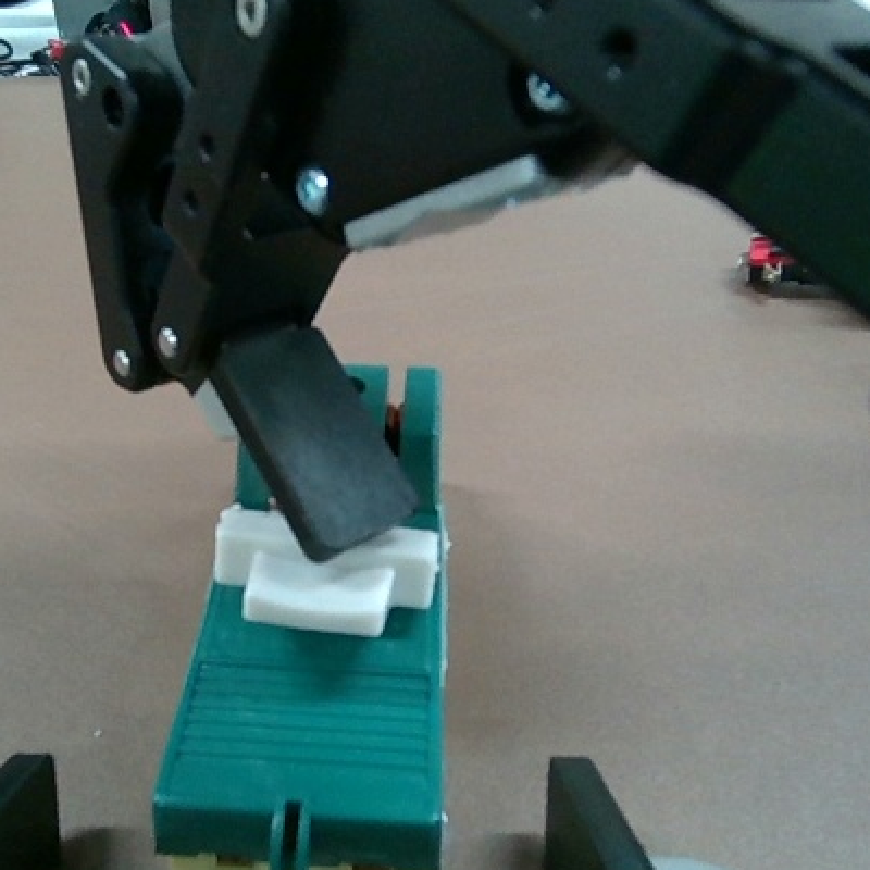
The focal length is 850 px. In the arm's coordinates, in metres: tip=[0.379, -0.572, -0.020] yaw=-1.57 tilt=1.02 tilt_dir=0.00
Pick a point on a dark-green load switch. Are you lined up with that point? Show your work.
Dark-green load switch: at (309, 736)
Where the gripper would land if it went straight down: (299, 808)
Offset right in the image ~ 0.004 m
Offset up in the image ~ -0.012 m, after correcting for the viewing angle (in raw pixels, the point is above the landing spot)
Image right, in the arm's axes = (cos(yaw), sin(yaw)) = (cos(-1.57), sin(-1.57)) = (0.001, -1.000)
Image up, in the arm's axes = (-sin(yaw), cos(yaw)) = (1.000, 0.001)
Move = offset right * image right + offset up * image up = 0.004 * (0.001, -1.000) + (-0.012) * (1.000, 0.001) = (-0.012, -0.004) m
Target = tip + move = (0.379, -0.572) + (-0.012, -0.004) = (0.367, -0.576) m
Distance to move = sqrt((-0.012)**2 + (-0.004)**2) = 0.013 m
Lined up (within 0.02 m)? 0.013 < 0.02, so yes
